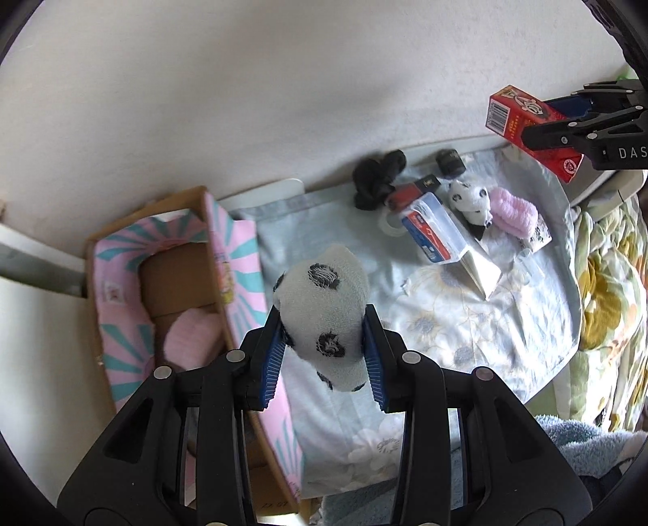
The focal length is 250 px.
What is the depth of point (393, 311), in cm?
27.8
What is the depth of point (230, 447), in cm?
4.5
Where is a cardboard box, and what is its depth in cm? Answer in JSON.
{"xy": [167, 282], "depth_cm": 26.5}
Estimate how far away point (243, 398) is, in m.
0.065
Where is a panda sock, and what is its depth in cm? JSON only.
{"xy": [320, 298], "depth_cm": 10.3}
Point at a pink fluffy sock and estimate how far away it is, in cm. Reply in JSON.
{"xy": [516, 221], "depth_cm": 25.9}
